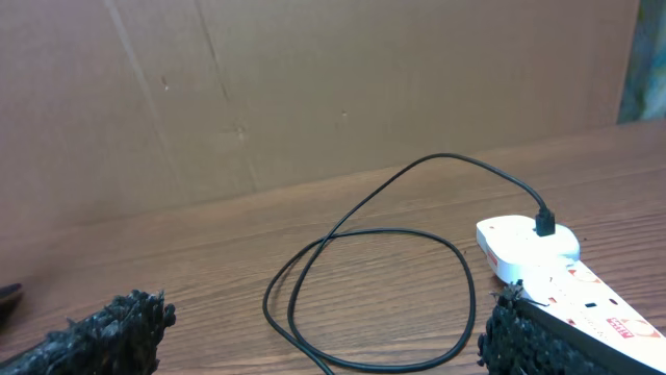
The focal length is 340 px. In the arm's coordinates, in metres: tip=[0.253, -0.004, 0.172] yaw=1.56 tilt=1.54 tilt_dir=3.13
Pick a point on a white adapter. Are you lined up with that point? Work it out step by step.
White adapter: pixel (521, 251)
Where the gripper would land if it went straight down: below the picture
Offset right in the picture ≈ 0.140 m
Offset up in the picture ≈ 0.166 m
Picture right, in the arm's axes = (cos(yaw), sin(yaw)) = (cos(1.56), sin(1.56)) = (0.011, 1.000)
Picture up, in the arm's axes = (-sin(yaw), cos(yaw)) = (-1.000, 0.011)
Move = offset right × picture right + offset up × picture up = 0.140 × (0.011, 1.000) + 0.166 × (-1.000, 0.011) = (-0.164, 0.142) m
Target = tip + move = (0.253, -0.004) + (-0.164, 0.142) = (0.089, 0.138) m
Distance to move = √((-0.164)² + 0.142²) = 0.217 m
Lined up (within 0.02 m)? 0.217 ≥ 0.02, so no
